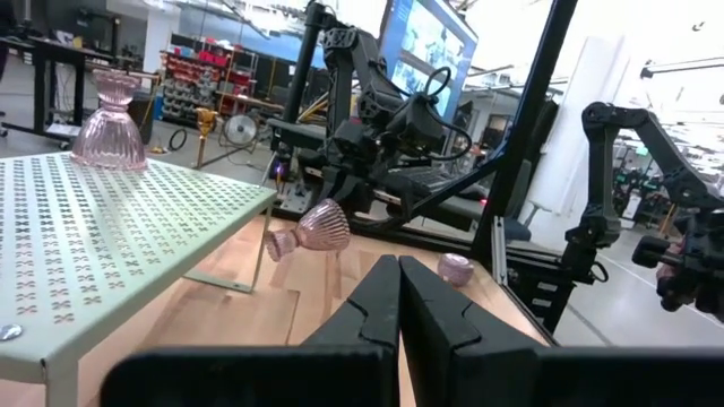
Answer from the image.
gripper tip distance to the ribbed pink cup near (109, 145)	32.5 centimeters
